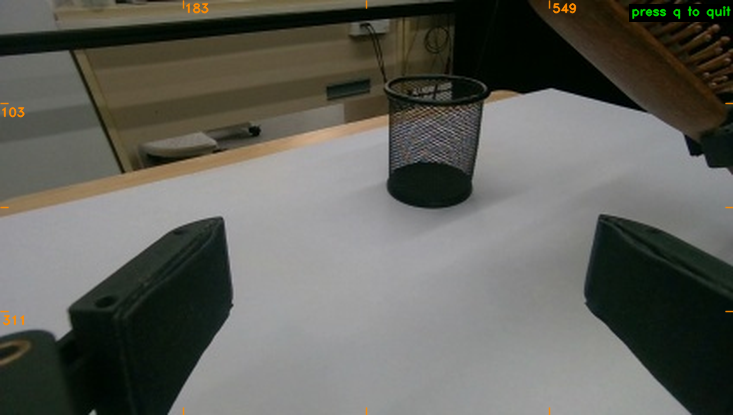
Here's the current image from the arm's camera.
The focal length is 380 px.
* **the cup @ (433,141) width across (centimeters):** 8
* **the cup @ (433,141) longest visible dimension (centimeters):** 13
